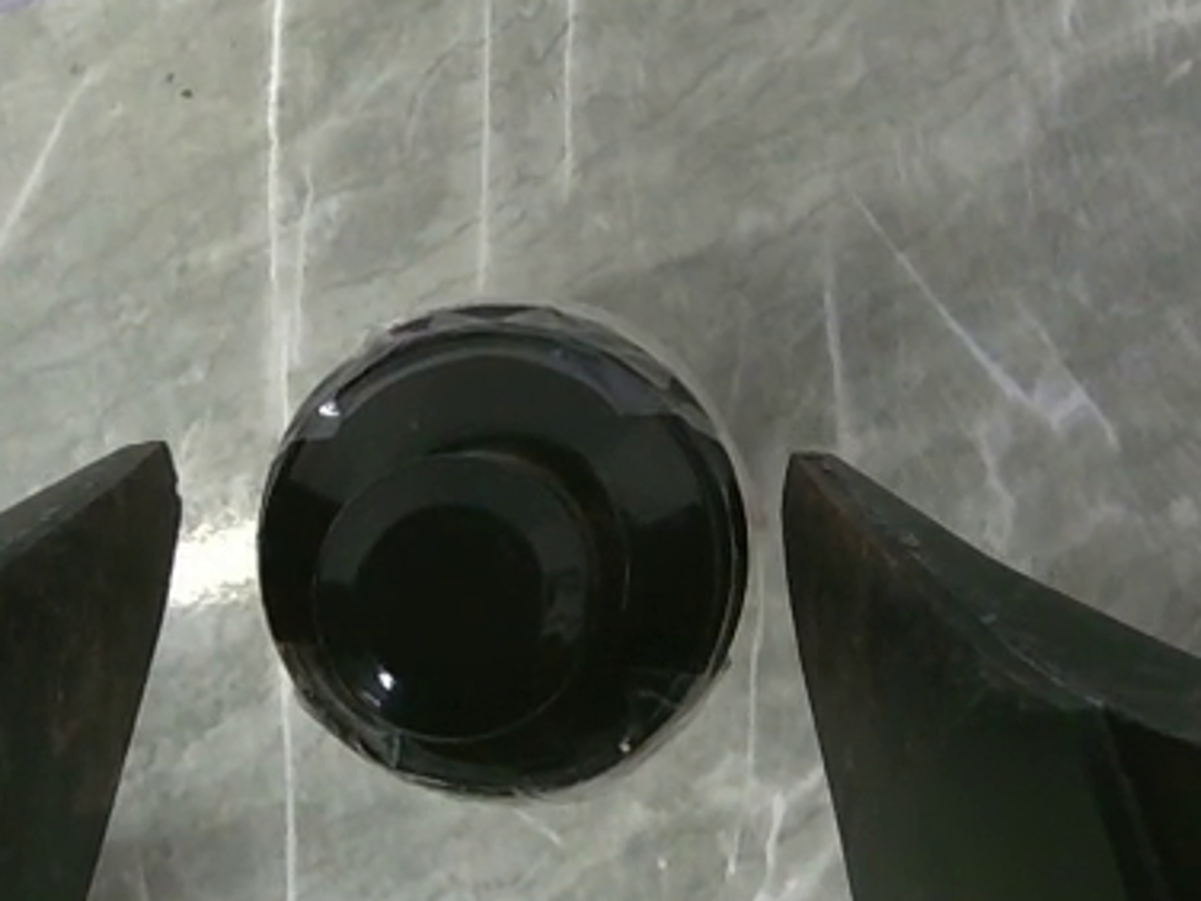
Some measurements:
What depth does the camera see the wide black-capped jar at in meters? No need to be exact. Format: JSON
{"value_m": 0.11}
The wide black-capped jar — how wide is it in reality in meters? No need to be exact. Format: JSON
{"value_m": 0.06}
